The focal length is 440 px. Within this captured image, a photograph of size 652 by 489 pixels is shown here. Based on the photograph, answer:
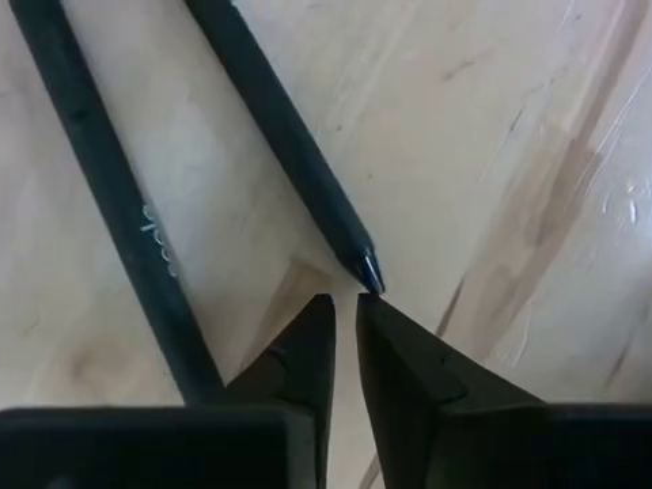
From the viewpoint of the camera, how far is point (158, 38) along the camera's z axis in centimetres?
10.3

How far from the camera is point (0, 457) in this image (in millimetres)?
35

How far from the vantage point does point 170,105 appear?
0.343 feet

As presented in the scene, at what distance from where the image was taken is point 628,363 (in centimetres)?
13.3

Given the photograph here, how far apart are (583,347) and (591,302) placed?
0.013 metres

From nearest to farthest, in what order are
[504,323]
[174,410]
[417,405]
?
1. [174,410]
2. [417,405]
3. [504,323]

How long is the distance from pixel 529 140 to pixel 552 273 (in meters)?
0.038

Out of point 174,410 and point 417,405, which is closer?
point 174,410

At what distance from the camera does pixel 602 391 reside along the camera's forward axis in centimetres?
13.2

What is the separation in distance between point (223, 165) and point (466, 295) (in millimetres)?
73

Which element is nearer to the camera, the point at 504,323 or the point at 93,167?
the point at 93,167

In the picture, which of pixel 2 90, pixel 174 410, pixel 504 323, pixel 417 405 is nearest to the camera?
pixel 174 410

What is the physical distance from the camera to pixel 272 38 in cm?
10.8

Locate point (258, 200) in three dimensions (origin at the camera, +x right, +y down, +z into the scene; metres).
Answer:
(-0.017, -0.011, 0.110)

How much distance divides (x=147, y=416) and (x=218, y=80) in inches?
3.55

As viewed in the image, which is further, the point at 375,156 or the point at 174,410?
the point at 375,156

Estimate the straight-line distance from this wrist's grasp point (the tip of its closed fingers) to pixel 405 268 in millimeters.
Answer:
21

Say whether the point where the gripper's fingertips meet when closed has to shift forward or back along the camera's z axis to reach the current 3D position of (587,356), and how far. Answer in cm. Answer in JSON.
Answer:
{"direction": "forward", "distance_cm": 2.1}

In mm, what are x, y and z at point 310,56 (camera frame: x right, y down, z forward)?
(-4, -47, 110)

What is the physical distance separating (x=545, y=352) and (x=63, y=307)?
0.128 meters

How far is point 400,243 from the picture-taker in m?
0.118

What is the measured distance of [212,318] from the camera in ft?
0.359

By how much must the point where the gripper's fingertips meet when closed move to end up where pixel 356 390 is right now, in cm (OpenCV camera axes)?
(0.1, 2.0, 0.8)

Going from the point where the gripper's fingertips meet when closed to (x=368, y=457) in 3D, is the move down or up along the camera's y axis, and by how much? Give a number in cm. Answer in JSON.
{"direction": "down", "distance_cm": 3.9}

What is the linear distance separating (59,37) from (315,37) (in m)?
0.059

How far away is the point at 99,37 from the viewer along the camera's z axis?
101mm

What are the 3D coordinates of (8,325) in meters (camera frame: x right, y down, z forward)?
(-0.074, 0.019, 0.100)
